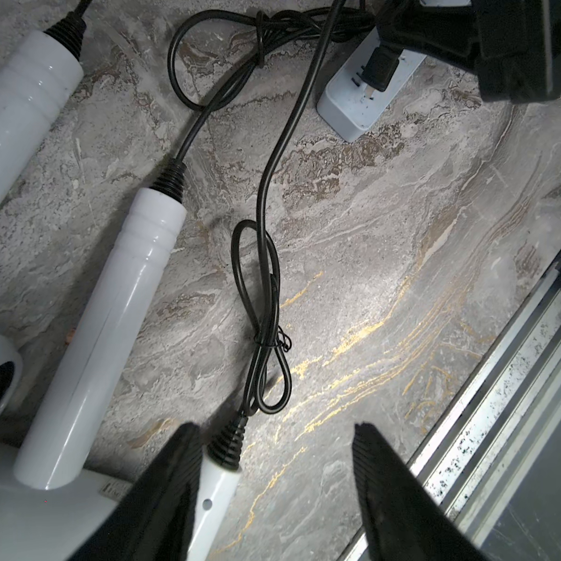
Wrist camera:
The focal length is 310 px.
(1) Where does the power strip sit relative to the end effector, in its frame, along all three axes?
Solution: 0.054 metres to the right, 0.082 metres up and 0.194 metres forward, gripper frame.
